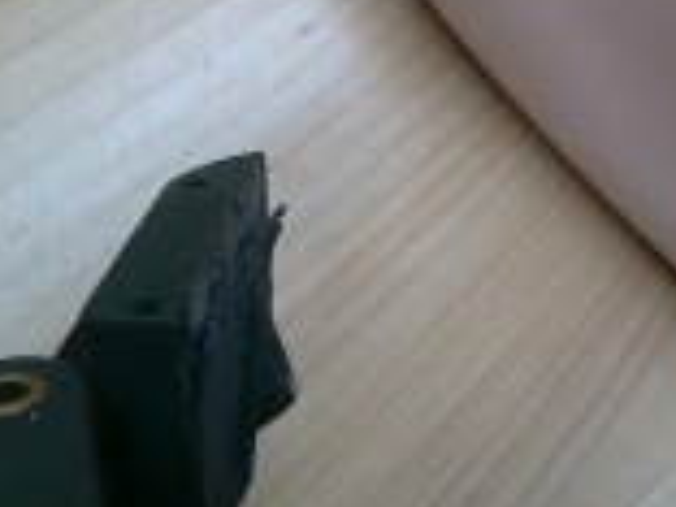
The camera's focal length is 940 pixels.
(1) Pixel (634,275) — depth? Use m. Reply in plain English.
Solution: Seen from the camera, pixel (634,275) lies at a depth of 0.177m.
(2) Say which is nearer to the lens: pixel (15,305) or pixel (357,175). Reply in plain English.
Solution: Out of pixel (15,305) and pixel (357,175), closest to the camera is pixel (15,305).
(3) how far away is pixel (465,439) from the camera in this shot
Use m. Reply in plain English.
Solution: Pixel (465,439) has a depth from the camera of 0.158m.
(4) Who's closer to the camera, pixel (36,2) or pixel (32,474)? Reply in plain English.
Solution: Out of pixel (36,2) and pixel (32,474), closest to the camera is pixel (32,474).
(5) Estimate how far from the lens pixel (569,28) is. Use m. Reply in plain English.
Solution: The depth of pixel (569,28) is 0.154m.
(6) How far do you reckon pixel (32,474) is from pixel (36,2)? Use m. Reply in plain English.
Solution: The distance of pixel (32,474) from pixel (36,2) is about 0.110m.
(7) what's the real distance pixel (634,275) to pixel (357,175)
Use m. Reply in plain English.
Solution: A string stretched from pixel (634,275) to pixel (357,175) would measure 0.057m.
